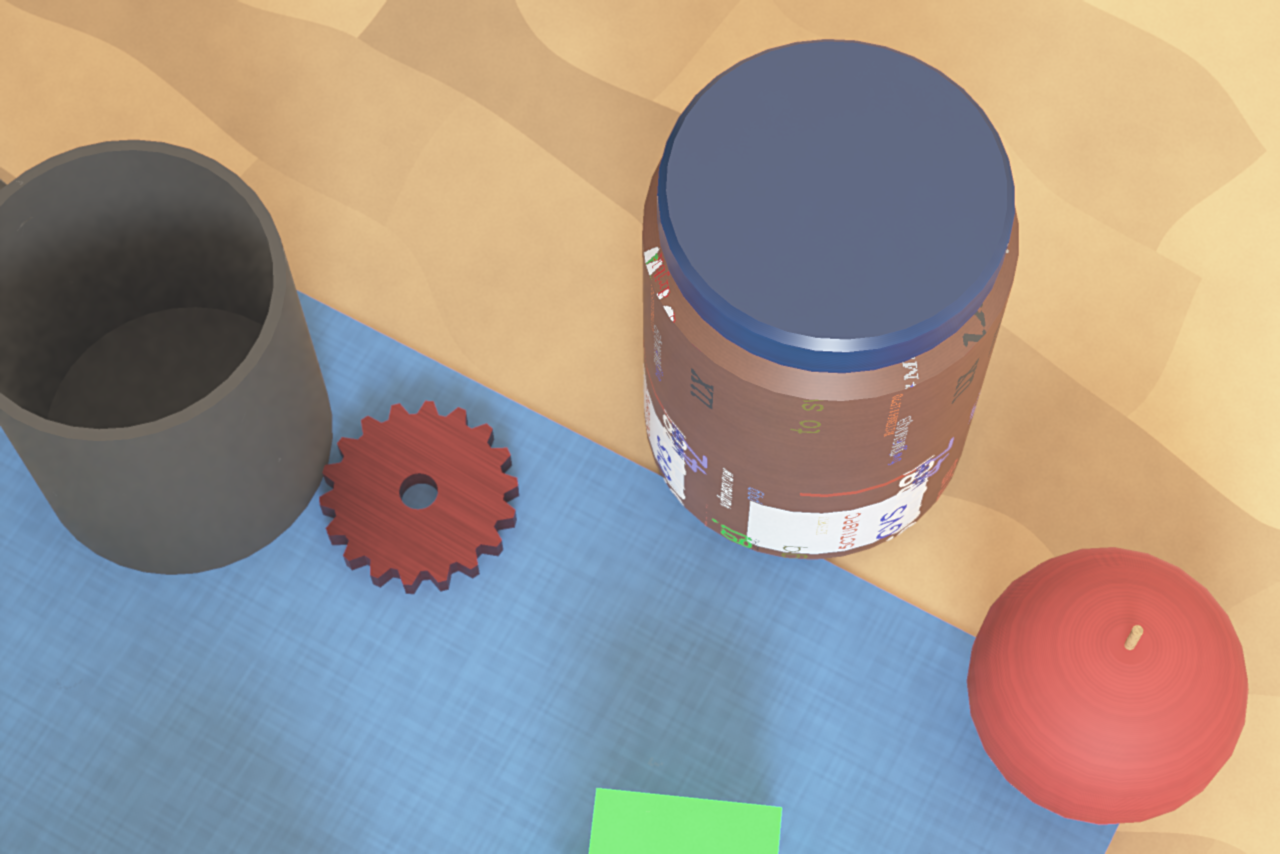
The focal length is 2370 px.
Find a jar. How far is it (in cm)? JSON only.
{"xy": [822, 294], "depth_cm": 51.6}
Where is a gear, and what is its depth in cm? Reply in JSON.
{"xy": [431, 528], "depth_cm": 62.3}
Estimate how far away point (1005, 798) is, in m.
0.600
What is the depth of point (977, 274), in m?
0.518
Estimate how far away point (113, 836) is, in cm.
59.7
